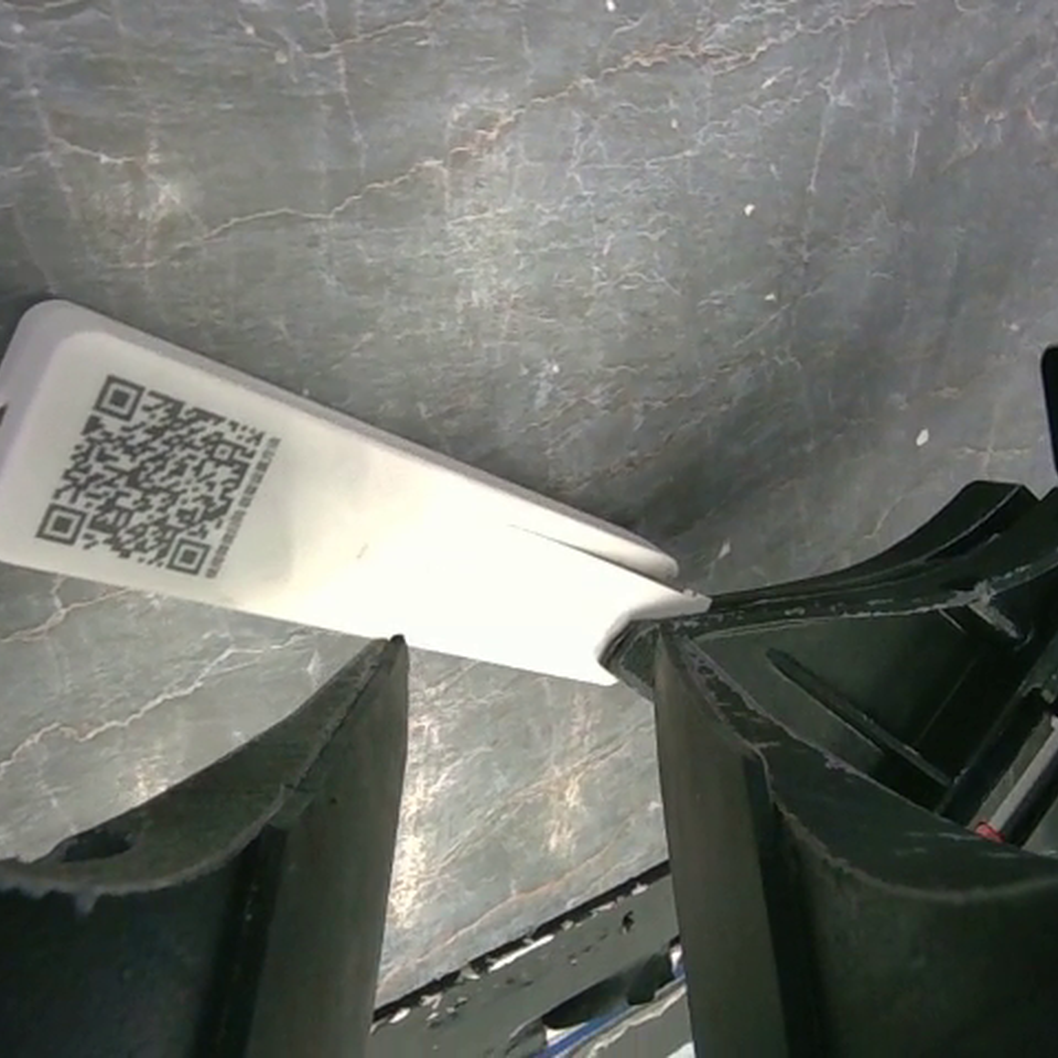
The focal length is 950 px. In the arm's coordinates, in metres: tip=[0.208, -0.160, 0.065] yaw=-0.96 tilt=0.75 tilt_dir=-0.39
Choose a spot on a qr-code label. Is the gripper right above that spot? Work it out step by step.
Qr-code label: pixel (157, 472)
Where the gripper would land: (408, 561)
Gap right in the picture ≈ -0.041 m
Gap up in the picture ≈ 0.030 m
Picture right, in the arm's axes = (cos(yaw), sin(yaw)) = (cos(-0.96), sin(-0.96)) = (0.574, -0.819)
Picture up, in the arm's axes = (-sin(yaw), cos(yaw)) = (0.819, 0.574)
Move = gap right * picture right + gap up * picture up = -0.041 * (0.574, -0.819) + 0.030 * (0.819, 0.574) = (0.001, 0.051) m
Target = tip + move = (0.208, -0.160) + (0.001, 0.051) = (0.209, -0.109) m
Length of the move = sqrt(0.001^2 + 0.051^2) = 0.051 m
Lined up (within 0.02 m)? 0.051 >= 0.02, so no
